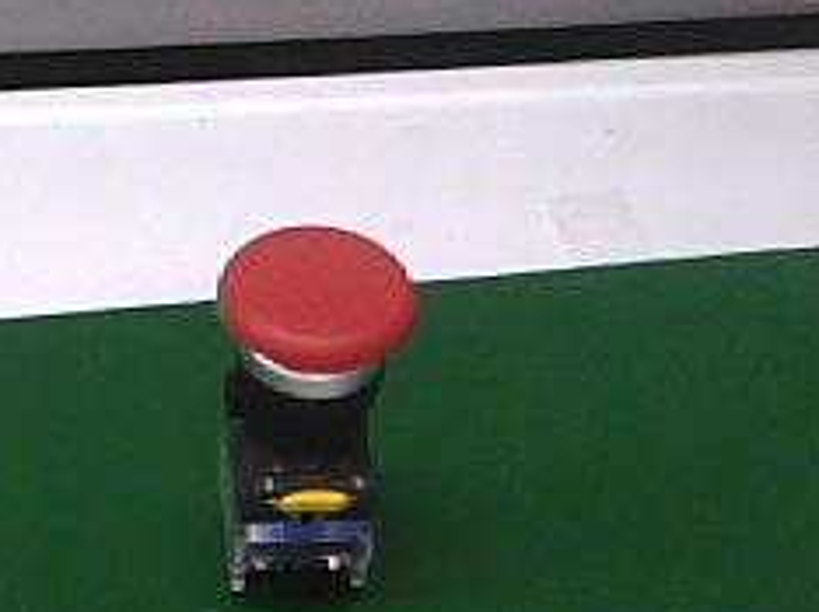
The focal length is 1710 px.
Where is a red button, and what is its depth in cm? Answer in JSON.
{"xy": [313, 299], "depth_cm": 31.9}
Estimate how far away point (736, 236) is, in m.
0.563
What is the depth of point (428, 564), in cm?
37.2
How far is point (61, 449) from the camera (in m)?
0.392
